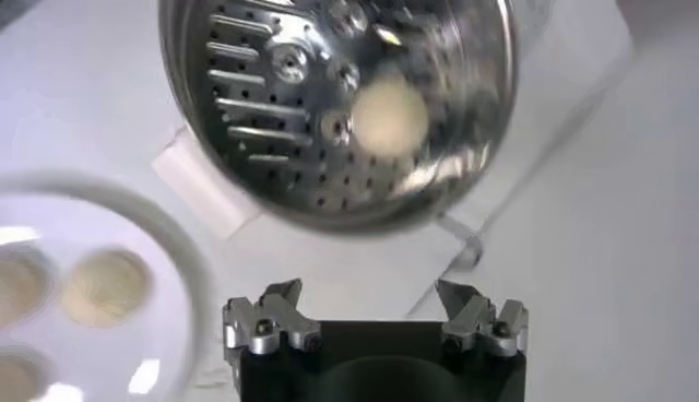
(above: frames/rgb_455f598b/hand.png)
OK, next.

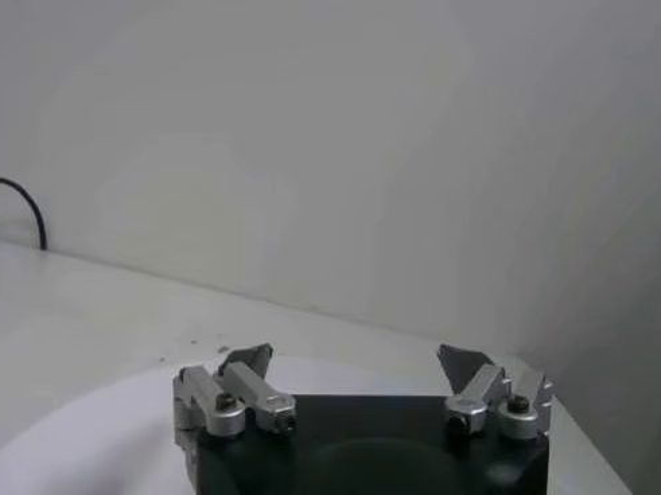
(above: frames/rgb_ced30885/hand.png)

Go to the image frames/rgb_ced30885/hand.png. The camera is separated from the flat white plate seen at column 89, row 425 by 254mm.
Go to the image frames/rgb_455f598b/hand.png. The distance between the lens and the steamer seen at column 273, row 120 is 332mm.
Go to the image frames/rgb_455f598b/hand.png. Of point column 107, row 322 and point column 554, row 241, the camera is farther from point column 554, row 241.
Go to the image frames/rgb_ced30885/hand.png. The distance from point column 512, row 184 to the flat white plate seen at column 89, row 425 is 467mm.
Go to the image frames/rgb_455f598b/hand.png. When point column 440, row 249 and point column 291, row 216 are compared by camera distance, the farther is point column 440, row 249.
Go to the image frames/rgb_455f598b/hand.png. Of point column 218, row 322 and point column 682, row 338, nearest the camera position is point column 218, row 322.
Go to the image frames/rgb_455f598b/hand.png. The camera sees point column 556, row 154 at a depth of 627mm.
